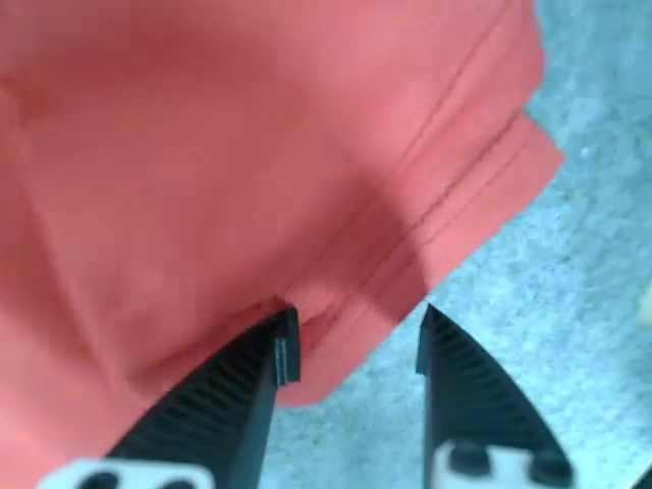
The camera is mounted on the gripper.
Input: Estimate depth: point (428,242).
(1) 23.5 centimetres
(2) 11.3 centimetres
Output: 2
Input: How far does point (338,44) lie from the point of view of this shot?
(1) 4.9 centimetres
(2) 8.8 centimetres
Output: 2
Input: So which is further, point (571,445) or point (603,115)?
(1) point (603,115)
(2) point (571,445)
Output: 2
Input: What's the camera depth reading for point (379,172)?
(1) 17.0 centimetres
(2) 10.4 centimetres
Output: 2
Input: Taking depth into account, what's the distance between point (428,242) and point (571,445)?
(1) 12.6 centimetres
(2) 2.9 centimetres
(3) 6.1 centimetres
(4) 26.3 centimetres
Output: 1
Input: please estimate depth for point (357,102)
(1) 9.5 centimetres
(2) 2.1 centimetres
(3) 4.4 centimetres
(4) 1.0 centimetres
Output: 1
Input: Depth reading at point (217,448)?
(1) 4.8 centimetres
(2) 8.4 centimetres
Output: 2
